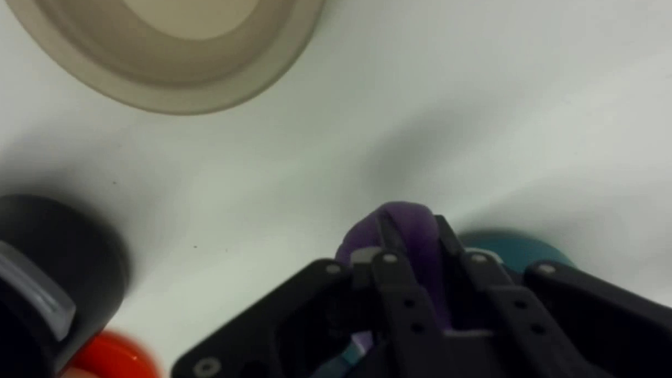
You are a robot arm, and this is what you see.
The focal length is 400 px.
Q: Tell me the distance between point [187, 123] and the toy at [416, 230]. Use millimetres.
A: 158 mm.
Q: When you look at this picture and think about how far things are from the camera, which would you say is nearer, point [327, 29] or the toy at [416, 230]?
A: The toy at [416, 230].
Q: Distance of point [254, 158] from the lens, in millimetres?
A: 247 mm.
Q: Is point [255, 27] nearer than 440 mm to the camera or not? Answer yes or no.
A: Yes.
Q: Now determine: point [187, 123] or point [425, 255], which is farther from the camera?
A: Point [187, 123].
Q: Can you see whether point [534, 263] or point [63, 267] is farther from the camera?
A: Point [63, 267].
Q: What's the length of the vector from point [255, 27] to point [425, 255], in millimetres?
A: 145 mm.
